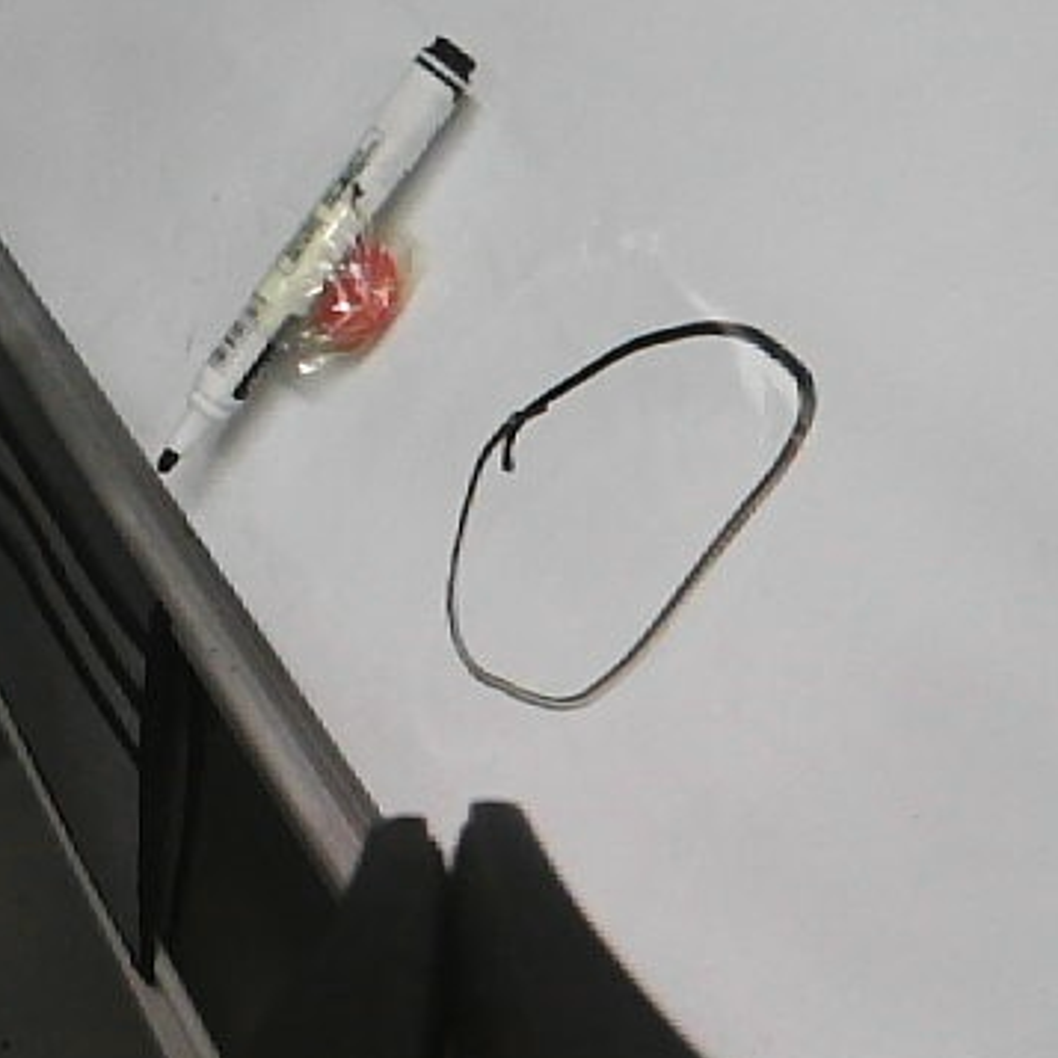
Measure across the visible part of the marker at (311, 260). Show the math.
True span: about 13.7 cm
Endpoints: (163, 474), (458, 50)
Apparent span = sqrt((458 - 163)^2 + (474 - 50)^2) = 517 px
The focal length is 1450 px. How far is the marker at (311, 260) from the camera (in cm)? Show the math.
Depth = focal length * true span / apparent span = 1450 * 13.7 / 517 = 38.4 cm
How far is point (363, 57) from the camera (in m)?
0.413
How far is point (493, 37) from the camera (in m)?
0.386
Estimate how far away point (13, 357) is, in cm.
47.5
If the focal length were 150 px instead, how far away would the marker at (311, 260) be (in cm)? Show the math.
Depth = focal length * true span / apparent span = 150 * 13.7 / 517 = 4.0 cm
